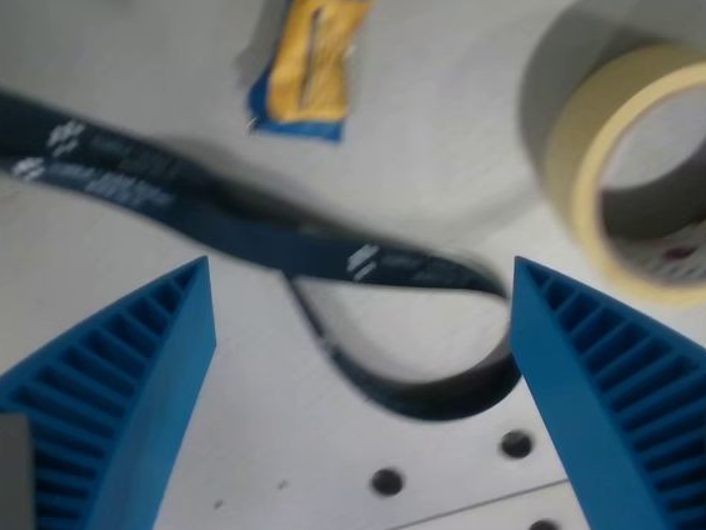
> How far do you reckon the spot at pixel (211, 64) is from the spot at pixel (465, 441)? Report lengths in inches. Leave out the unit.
8.9
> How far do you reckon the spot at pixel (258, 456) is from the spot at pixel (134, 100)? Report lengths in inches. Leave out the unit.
7.5
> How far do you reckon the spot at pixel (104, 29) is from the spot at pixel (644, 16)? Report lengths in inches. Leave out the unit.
8.7
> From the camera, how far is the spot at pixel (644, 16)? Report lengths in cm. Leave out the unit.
31.1
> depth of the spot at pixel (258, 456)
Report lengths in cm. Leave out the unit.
39.7
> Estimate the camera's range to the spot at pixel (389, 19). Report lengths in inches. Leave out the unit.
12.2
